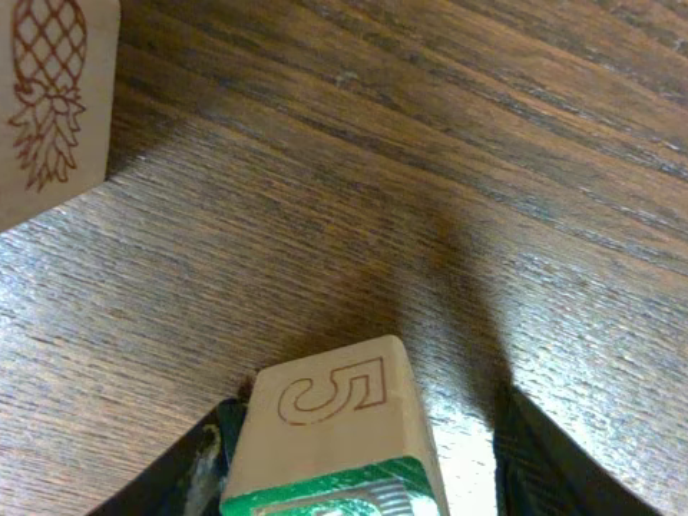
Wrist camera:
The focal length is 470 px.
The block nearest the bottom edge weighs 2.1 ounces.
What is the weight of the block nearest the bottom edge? 2.1 ounces
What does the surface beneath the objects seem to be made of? Dark brown wood
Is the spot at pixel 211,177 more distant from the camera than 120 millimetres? No
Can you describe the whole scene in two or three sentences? Two pale blocks are on a dark brown surface with visible wood grain. The one at the upper left, partly cut off, shows a reddish-brown pineapple drawing, while the one at the bottom has a 5 on one face and green on another. Dark, blurry gripper fingers are on either side of the bottom block.
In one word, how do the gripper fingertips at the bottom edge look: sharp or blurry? Blurry
